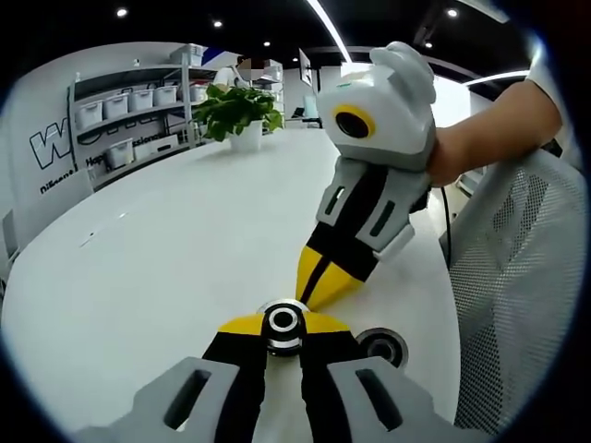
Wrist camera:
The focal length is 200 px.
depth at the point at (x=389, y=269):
18 cm
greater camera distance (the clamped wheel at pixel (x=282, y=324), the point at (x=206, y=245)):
the point at (x=206, y=245)
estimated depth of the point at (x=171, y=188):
43 cm
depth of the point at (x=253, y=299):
16 cm
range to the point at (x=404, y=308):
14 cm
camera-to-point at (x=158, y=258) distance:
20 cm
